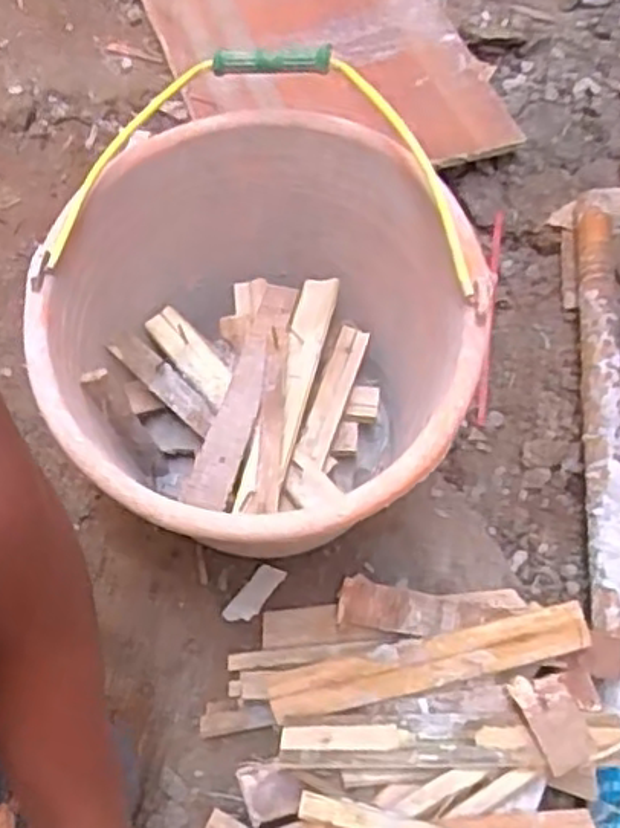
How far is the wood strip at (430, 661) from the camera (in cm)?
60.4
